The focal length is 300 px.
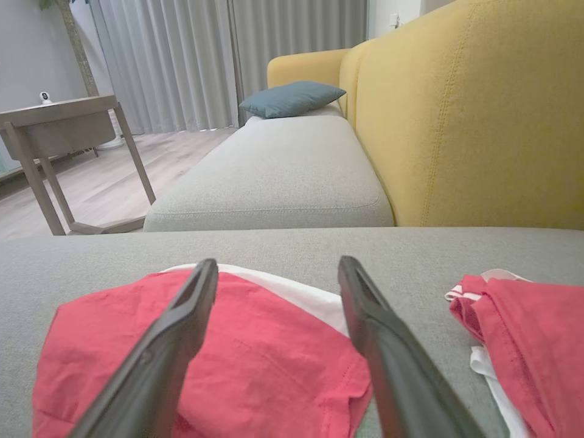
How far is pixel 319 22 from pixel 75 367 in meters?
3.839

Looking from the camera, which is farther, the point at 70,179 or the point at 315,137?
the point at 70,179

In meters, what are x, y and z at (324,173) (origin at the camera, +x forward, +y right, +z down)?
(0.721, 0.076, -0.105)

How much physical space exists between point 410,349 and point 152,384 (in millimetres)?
59

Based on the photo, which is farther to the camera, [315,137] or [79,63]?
[79,63]

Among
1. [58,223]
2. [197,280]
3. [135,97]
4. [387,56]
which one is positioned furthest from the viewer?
[135,97]

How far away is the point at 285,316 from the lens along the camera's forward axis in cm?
23.1

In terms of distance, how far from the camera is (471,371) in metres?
0.216

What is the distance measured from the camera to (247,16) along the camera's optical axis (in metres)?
3.313

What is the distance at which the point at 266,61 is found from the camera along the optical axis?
3.488 m

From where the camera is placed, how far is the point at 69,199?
72.92 inches

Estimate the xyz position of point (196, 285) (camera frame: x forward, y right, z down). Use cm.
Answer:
(9.2, -3.0, 2.1)

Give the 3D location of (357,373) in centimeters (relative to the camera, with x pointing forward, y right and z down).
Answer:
(20.8, 4.7, 11.1)

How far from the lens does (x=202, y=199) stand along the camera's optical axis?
0.670m

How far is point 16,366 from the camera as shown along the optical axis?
238mm

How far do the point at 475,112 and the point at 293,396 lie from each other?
0.474m

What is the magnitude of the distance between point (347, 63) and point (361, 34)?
169.3cm

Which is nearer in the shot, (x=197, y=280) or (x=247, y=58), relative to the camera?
(x=197, y=280)

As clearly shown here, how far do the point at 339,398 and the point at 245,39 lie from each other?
3868mm

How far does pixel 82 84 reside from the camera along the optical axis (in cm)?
314.2

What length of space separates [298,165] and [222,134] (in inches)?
113.56

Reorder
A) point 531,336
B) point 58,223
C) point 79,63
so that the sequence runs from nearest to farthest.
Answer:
point 531,336 < point 58,223 < point 79,63

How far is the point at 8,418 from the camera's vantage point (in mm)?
197
